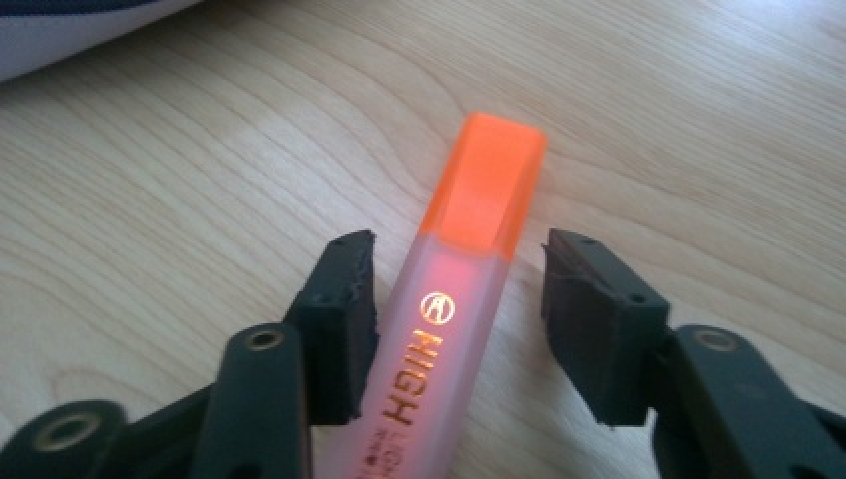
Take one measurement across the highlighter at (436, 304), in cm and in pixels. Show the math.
Physical span ≈ 2.0 cm
Edges: (396, 289), (492, 325)
Span in the image = √((492 - 396)² + (325 - 289)²) = 103 px
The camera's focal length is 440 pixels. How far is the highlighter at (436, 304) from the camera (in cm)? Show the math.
Distance = focal length · physical span / span in the image = 440 · 2.0 / 103 = 8.5 cm
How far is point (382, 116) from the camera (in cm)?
13.6
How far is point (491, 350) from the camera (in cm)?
10.7
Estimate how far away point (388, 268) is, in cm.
11.6
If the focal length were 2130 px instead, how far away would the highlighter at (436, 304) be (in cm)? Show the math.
Distance = focal length · physical span / span in the image = 2130 · 2.0 / 103 = 41.4 cm
